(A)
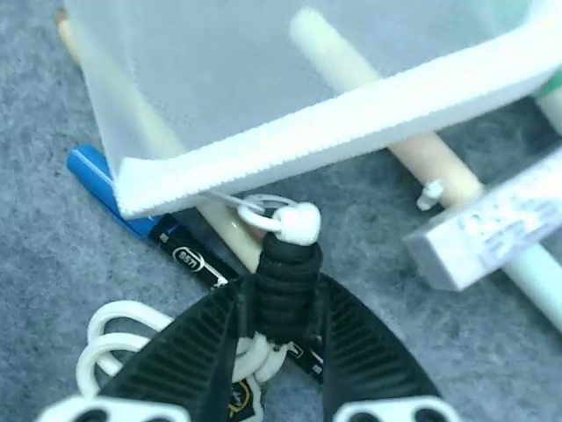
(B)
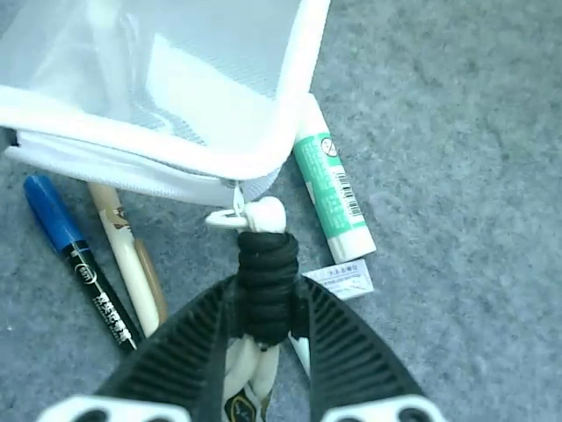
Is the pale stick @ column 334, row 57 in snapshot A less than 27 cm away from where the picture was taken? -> yes
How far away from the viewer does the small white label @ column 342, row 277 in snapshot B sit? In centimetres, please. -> approximately 17.4 cm
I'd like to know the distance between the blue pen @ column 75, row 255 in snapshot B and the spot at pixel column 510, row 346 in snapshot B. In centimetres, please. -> approximately 20.7 cm
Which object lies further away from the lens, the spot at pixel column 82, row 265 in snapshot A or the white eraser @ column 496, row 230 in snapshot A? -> the spot at pixel column 82, row 265 in snapshot A
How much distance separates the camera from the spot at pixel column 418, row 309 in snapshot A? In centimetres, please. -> approximately 13.0 cm
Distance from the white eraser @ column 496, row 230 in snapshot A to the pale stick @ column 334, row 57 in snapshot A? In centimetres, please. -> approximately 6.9 cm
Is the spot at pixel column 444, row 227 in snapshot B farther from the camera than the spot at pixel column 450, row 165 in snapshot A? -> yes
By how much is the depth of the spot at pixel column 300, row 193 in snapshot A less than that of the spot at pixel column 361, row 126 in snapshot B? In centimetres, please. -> 7.1 cm
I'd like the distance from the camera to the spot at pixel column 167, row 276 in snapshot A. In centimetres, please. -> approximately 14.8 cm
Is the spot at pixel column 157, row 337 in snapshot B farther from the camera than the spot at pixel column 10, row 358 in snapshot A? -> no
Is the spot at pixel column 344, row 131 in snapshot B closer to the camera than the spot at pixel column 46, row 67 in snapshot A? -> no
